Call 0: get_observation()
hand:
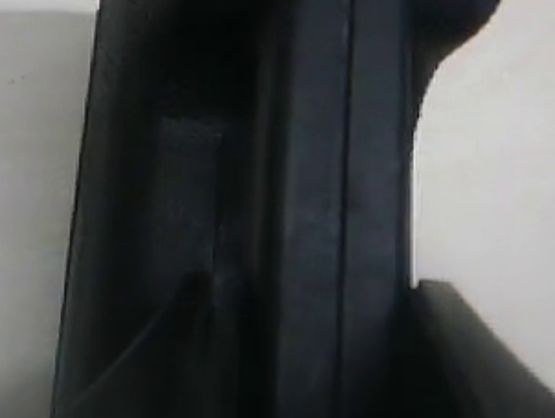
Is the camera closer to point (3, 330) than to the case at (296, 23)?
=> No.
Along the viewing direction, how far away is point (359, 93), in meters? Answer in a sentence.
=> I'd say 0.12m.
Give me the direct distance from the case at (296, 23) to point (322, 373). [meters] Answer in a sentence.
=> My estimate is 0.04m.
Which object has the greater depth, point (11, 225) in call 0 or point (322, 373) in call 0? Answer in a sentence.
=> The farther one is point (11, 225) in call 0.
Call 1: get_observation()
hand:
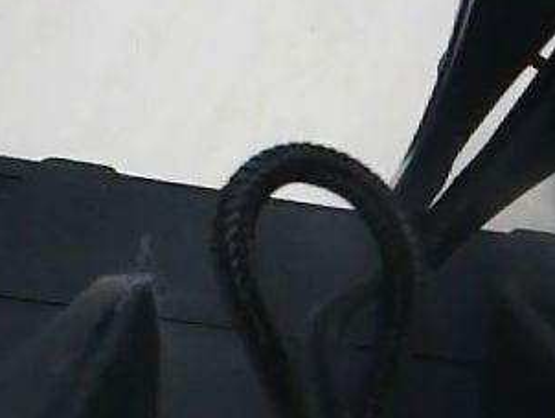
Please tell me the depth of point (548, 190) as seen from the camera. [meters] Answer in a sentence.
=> Its depth is about 0.43m.
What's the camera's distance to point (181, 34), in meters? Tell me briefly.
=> Maybe 0.47m.
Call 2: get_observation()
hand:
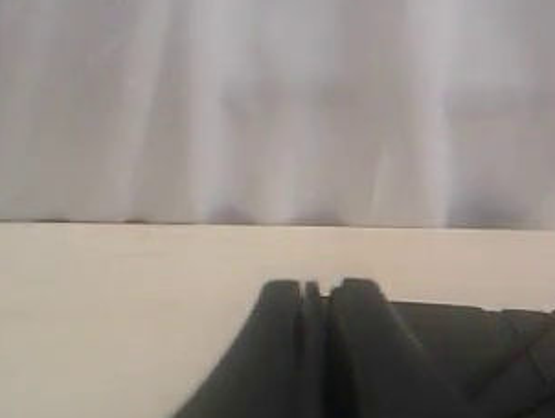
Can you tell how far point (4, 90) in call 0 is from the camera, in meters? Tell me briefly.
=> Somewhere near 0.33m.
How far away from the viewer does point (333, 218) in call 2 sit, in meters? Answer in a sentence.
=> Point (333, 218) in call 2 sits about 0.74m away.
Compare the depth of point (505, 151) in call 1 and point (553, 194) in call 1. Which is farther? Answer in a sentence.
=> That would be point (553, 194) in call 1.
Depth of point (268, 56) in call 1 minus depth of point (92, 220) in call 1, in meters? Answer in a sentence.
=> It's 0.16m deeper.
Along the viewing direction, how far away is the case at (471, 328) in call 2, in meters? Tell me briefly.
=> Roughly 0.49m.
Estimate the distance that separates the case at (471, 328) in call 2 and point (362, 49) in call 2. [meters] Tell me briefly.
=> Just about 0.26m.
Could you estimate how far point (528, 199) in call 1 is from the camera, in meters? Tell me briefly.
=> Estimated at 0.42m.
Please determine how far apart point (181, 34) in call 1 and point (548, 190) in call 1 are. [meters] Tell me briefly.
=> 0.20m or so.
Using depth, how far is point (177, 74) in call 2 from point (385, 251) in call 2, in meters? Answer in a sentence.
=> I get 0.21m.
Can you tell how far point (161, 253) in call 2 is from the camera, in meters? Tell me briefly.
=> Maybe 0.68m.
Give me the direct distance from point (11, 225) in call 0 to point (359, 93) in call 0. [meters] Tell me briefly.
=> Best guess: 0.24m.
